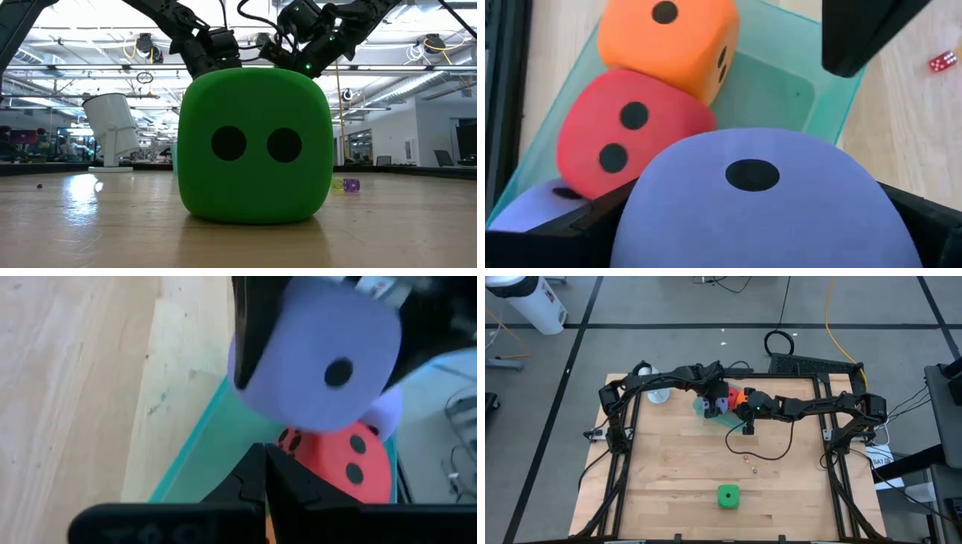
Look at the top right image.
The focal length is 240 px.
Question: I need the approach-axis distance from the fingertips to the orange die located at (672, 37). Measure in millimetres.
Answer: 64 mm

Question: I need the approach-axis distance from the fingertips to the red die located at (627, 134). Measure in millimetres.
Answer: 37 mm

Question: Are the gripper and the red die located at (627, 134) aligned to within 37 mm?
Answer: No

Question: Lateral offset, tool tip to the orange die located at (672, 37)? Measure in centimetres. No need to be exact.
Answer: Left by 4 cm

